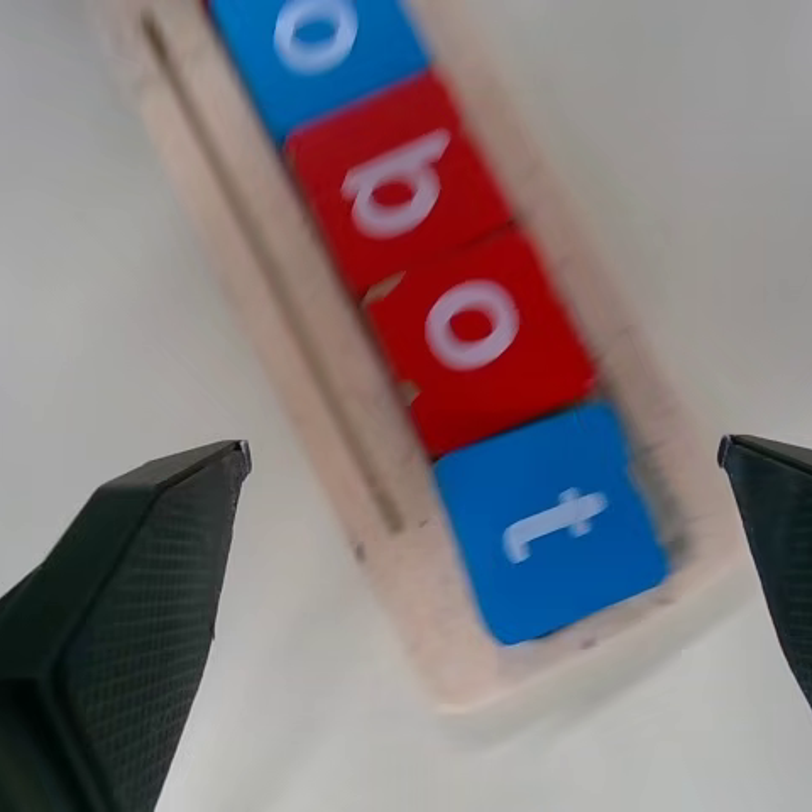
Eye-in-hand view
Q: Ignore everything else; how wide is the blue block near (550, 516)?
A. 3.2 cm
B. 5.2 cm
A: A.
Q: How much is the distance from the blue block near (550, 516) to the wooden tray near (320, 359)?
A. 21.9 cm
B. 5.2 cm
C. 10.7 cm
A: B.
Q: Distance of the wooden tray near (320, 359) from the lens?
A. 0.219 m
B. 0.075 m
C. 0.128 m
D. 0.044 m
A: C.
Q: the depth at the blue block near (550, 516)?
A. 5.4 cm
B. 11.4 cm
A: B.
